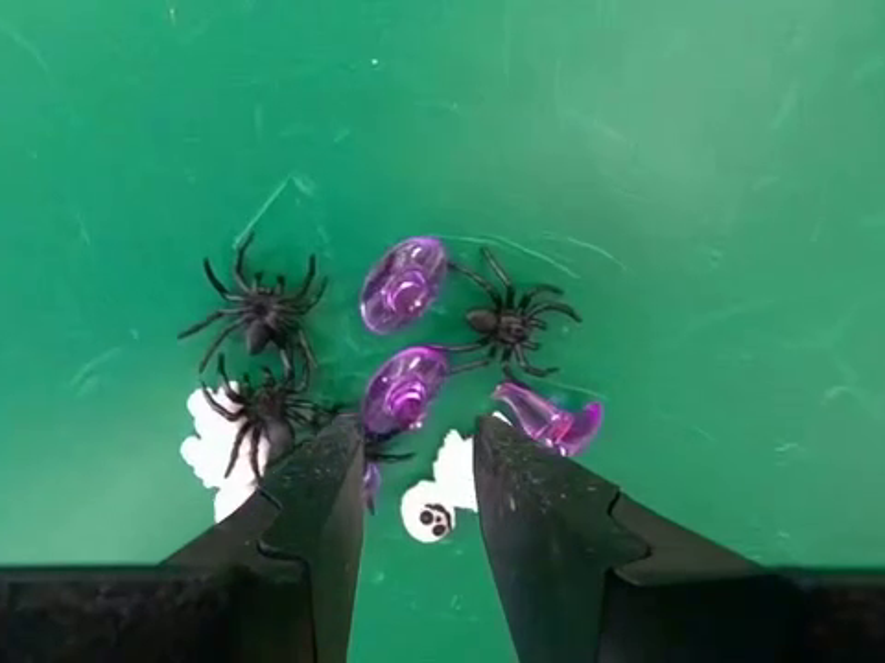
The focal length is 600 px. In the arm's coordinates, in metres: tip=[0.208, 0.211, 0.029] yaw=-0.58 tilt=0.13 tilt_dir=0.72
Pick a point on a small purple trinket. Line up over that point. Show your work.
Small purple trinket: at (401, 288)
Where the gripper would land: (407, 394)
Gap right in the picture ≈ -0.001 m
Gap up in the picture ≈ 0.025 m
Picture right, in the arm's axes = (cos(yaw), sin(yaw)) = (cos(-0.58), sin(-0.58)) = (0.836, -0.548)
Picture up, in the arm's axes = (-sin(yaw), cos(yaw)) = (0.548, 0.836)
Move = gap right × picture right + gap up × picture up = -0.001 × (0.836, -0.548) + 0.025 × (0.548, 0.836) = (0.013, 0.021) m
New position = tip + move = (0.208, 0.211) + (0.013, 0.021) = (0.221, 0.232) m
Distance to move = √(0.013² + 0.021²) = 0.025 m
Lined up before the move (within 0.02 m)? 0.025 ≥ 0.02, so no
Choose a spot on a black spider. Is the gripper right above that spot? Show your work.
Black spider: at (270, 312)
Where the gripper would land: (407, 394)
Gap right in the picture ≈ -0.031 m
Gap up in the picture ≈ 0.019 m
Picture right, in the arm's axes = (cos(yaw), sin(yaw)) = (cos(-0.58), sin(-0.58)) = (0.836, -0.548)
Picture up, in the arm's axes = (-sin(yaw), cos(yaw)) = (0.548, 0.836)
Move = gap right × picture right + gap up × picture up = -0.031 × (0.836, -0.548) + 0.019 × (0.548, 0.836) = (-0.016, 0.033) m
New position = tip + move = (0.208, 0.211) + (-0.016, 0.033) = (0.192, 0.244) m
Distance to move = √((-0.016)² + 0.033²) = 0.037 m
Lined up (within 0.02 m)? 0.037 ≥ 0.02, so no
